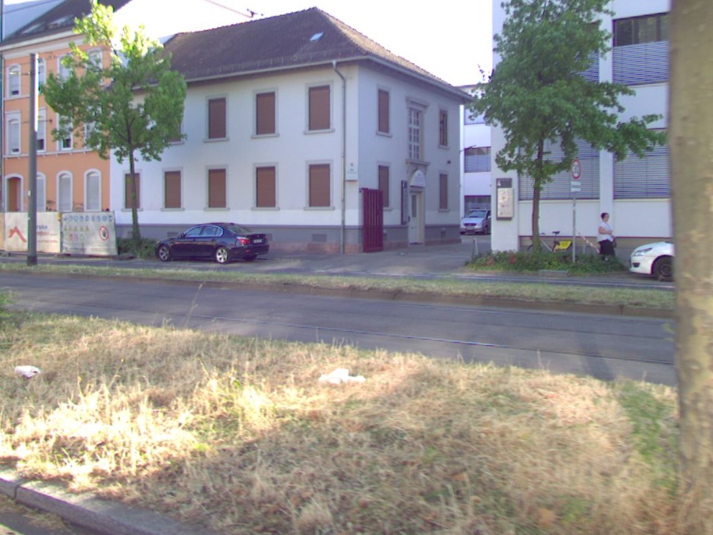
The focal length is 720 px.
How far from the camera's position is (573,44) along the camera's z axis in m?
19.6

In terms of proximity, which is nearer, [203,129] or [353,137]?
[353,137]

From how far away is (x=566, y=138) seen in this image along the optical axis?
21.1 m

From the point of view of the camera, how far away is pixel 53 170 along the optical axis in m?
38.5

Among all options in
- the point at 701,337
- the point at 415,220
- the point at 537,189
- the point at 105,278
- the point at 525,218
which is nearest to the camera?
the point at 701,337

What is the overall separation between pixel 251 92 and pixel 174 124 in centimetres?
516

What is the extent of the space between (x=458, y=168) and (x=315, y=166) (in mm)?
11817

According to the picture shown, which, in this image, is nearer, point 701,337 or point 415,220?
point 701,337

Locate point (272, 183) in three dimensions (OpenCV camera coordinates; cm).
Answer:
(-375, -365, 3147)

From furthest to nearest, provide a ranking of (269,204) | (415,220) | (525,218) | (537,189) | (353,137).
(415,220) > (269,204) > (353,137) > (525,218) > (537,189)

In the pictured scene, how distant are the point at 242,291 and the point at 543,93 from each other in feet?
31.8

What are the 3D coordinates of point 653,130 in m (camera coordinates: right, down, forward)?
(8.54, -3.88, 21.39)

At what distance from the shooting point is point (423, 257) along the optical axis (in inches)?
1115

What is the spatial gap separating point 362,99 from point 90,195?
55.2 ft

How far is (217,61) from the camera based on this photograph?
33.9 metres

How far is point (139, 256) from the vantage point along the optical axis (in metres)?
28.6

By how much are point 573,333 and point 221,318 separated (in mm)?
5207

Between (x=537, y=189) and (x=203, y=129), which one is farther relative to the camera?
(x=203, y=129)

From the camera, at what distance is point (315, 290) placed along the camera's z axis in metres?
14.8

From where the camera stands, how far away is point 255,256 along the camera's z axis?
2621 cm

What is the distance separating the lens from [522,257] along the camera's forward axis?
21677mm

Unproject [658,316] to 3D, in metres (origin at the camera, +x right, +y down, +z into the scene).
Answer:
(4.64, 0.71, 11.72)

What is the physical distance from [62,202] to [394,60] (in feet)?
66.2
